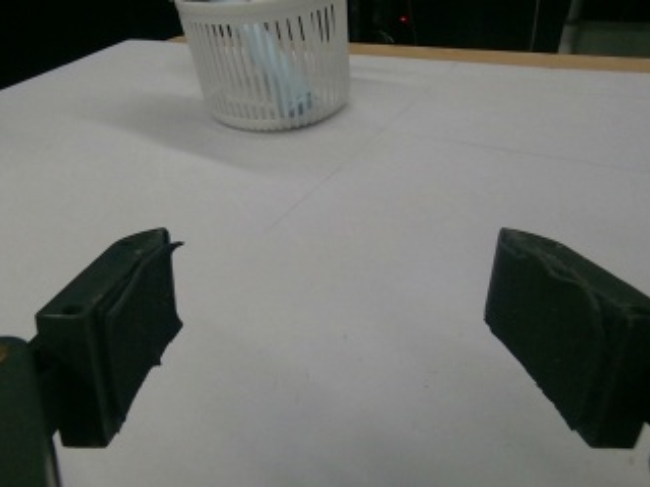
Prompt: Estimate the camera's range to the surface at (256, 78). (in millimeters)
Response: 305 mm

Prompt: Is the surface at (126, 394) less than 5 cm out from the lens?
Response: no

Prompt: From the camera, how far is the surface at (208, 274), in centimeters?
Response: 21.7 cm

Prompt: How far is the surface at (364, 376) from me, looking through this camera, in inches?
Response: 6.5 in

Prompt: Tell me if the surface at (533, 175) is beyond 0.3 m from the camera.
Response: no

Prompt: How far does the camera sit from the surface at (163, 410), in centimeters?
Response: 16.1 cm

